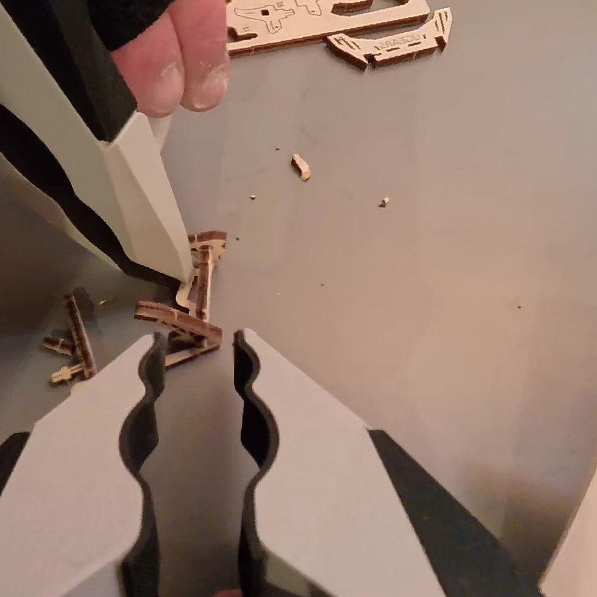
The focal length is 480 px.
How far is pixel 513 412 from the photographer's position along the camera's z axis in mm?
172

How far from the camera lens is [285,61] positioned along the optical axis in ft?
0.775

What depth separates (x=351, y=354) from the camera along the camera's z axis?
173 millimetres

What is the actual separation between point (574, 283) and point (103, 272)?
172 millimetres

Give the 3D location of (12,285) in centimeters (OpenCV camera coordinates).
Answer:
(-10.7, -0.5, 16.3)

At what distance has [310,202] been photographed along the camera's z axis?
202mm

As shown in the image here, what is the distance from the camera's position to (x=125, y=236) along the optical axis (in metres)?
0.137

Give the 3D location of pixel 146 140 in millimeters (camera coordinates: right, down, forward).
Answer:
(-40, -39, 124)

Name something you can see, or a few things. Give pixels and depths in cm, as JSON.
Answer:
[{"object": "small strut assembly", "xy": [77, 341], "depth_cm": 15.1}, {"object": "grey table", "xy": [433, 306], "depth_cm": 18.7}]

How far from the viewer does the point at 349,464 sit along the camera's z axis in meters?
0.086

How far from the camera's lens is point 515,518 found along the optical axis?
6.09 inches

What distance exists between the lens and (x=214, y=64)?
0.146 metres
